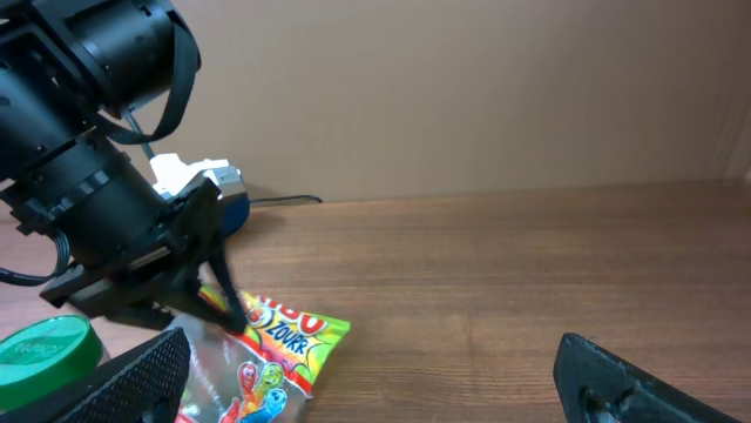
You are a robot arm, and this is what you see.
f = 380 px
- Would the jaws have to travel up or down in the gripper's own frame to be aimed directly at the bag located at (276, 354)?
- down
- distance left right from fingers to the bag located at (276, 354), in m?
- 0.076 m left
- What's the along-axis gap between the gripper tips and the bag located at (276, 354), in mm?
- 150 mm
